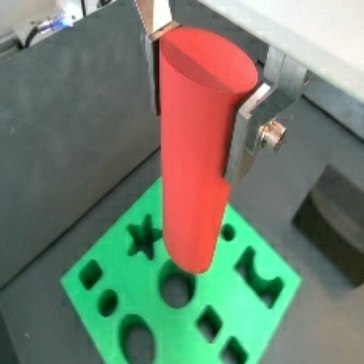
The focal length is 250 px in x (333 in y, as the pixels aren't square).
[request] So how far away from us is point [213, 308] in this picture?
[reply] around 315 millimetres
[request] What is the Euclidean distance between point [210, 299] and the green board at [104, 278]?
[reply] around 143 millimetres
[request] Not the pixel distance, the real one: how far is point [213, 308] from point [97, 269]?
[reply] around 170 millimetres
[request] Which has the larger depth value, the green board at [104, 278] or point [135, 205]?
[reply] point [135, 205]
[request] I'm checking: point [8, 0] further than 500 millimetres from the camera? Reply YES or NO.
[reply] YES
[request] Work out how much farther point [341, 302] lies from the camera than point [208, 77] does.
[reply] around 243 millimetres
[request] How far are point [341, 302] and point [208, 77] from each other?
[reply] around 376 millimetres
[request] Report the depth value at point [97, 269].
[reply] around 355 millimetres
